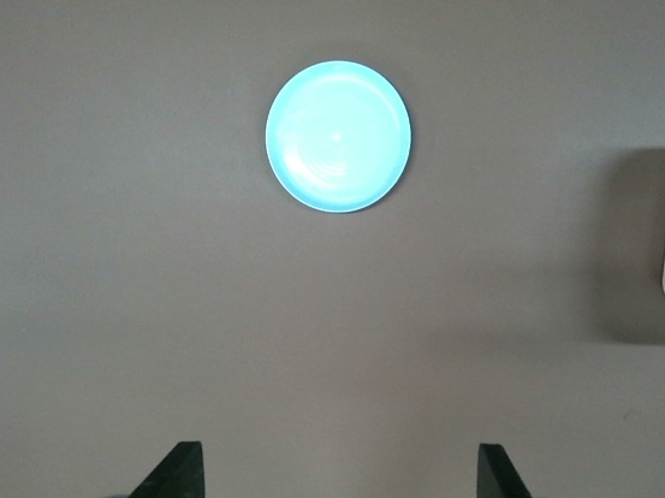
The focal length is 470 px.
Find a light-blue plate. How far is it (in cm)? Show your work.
Location: (337, 120)
Endpoints: (338, 61), (338, 212)
Size in the image = 212 − 61 = 151 px
Actual size ≈ 18.5 cm
Depth = focal length × actual size ÷ size in the image = 470 × 18.5 ÷ 151 = 57.6 cm
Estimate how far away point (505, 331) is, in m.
0.641
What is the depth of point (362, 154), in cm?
60.1
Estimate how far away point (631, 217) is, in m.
0.604
